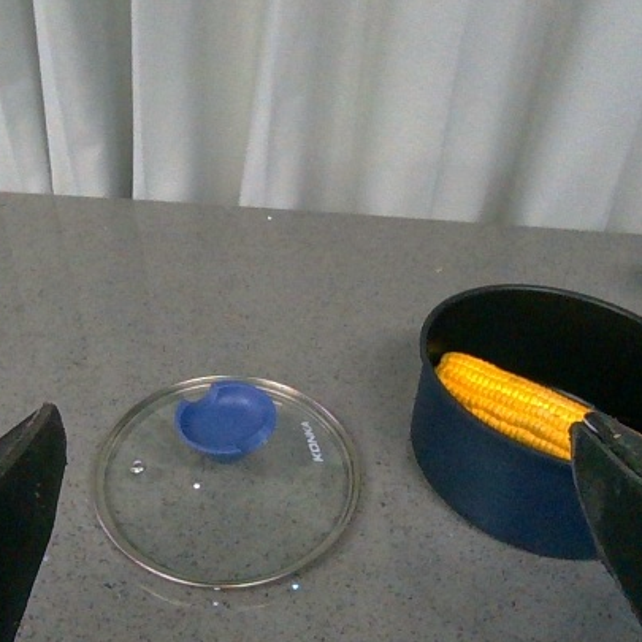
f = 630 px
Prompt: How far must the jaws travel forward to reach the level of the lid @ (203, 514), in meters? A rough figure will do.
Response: About 0.19m

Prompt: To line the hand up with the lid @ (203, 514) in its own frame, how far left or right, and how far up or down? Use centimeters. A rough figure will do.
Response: Left: 4cm, down: 23cm

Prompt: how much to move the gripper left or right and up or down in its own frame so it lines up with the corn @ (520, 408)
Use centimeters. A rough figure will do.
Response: Right: 15cm, down: 18cm

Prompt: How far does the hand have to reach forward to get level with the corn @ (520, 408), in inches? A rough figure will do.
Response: About 8in

